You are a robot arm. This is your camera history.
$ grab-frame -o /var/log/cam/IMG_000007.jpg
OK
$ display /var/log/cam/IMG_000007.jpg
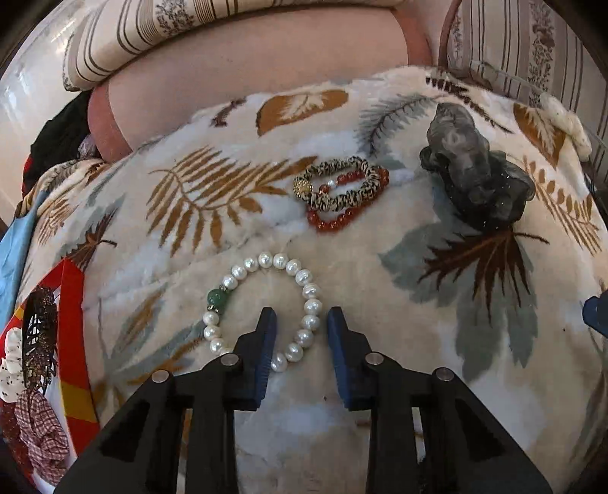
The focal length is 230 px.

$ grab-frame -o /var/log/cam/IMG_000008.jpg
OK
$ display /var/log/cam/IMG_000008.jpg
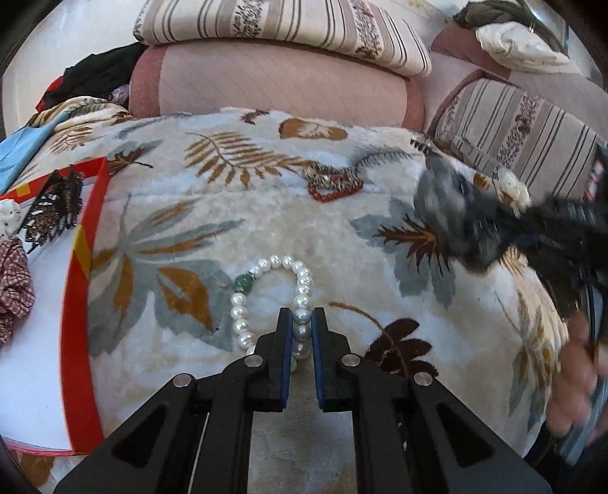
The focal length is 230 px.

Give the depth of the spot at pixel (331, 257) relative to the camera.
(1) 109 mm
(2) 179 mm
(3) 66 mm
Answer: 2
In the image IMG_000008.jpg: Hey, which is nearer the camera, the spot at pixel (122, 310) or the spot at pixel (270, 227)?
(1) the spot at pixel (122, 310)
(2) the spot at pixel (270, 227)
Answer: 1
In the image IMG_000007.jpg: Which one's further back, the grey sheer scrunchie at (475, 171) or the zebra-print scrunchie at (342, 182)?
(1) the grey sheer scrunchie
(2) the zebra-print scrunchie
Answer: 2
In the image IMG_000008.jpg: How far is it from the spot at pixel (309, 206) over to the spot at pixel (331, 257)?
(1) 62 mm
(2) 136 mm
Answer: 1
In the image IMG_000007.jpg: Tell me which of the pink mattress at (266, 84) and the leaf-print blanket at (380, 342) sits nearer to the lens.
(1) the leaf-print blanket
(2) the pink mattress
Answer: 1
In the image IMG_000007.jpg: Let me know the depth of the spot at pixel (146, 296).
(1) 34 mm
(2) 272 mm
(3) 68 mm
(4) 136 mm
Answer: 4
